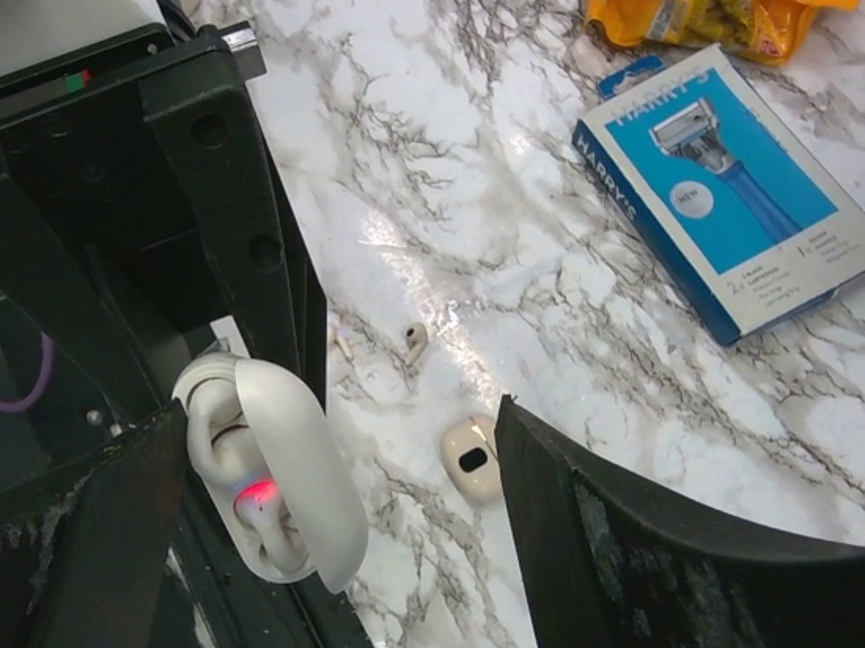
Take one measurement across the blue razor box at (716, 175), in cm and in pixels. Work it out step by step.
Real size ≈ 21.1 cm
Opposite edges: (634, 64), (811, 305)
Size in pixels = √((811 - 634)² + (305 - 64)²) = 299 px
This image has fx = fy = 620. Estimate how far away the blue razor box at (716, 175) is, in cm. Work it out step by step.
Depth = focal length × real size / size in pixels = 620 × 21.1 / 299 = 43.8 cm
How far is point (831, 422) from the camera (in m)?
0.393
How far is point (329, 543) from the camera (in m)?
0.149
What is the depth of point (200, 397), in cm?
15.4
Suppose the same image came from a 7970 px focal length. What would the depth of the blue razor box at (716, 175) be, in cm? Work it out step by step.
Depth = focal length × real size / size in pixels = 7970 × 21.1 / 299 = 562.4 cm
